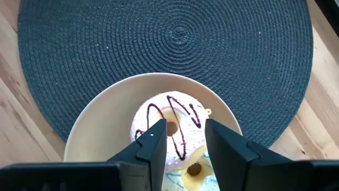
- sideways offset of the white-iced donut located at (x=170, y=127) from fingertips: 12 mm left
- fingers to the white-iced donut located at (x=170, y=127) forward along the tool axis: 58 mm
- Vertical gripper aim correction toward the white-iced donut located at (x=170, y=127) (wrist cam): Down
